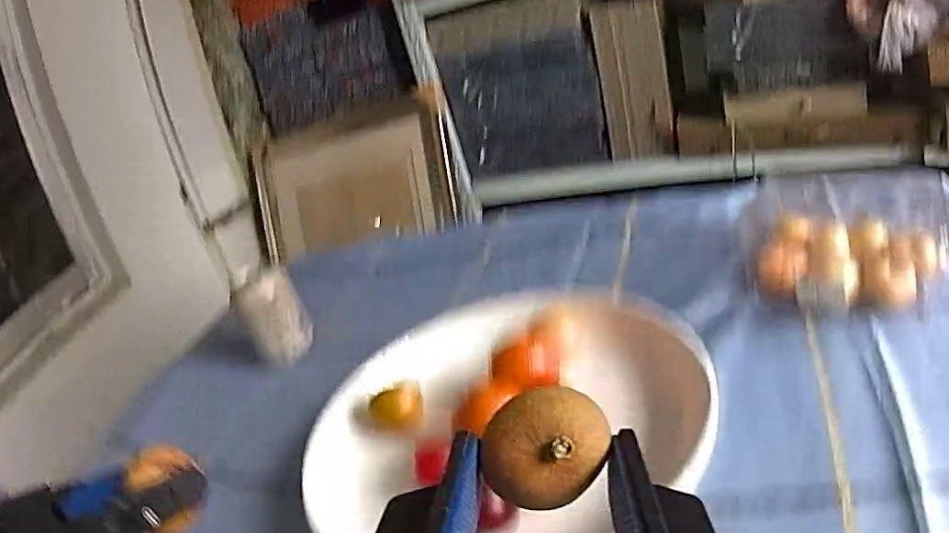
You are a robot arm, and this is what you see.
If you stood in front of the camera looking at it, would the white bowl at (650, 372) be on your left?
yes
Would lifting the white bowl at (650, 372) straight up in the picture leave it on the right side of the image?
yes
